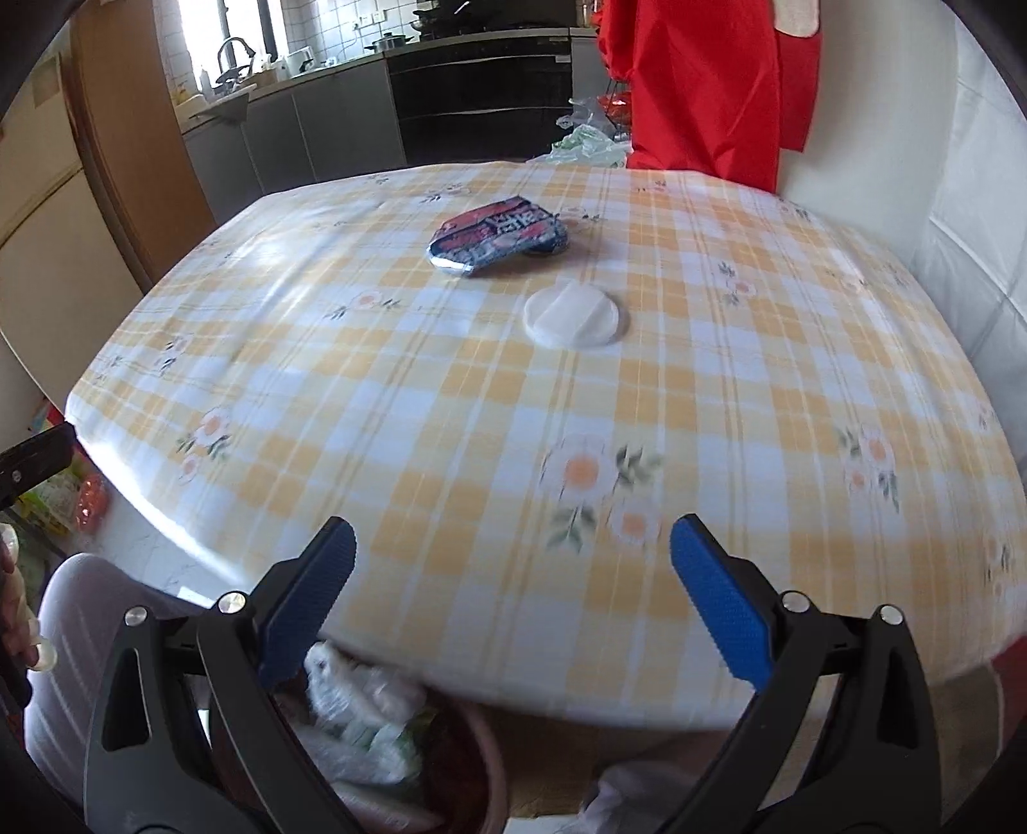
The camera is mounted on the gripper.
For grasp planning: is the width of the white round lid less than 4 cm? Answer yes or no.
no
Looking through the camera, how would the crumpled red snack wrapper near (498, 242) have to move, left/right, up/down and forward/back, to end up at the white round lid near (573, 316)? I need it in centimeters.
5.3 cm to the right; 7.3 cm down; 4.0 cm back
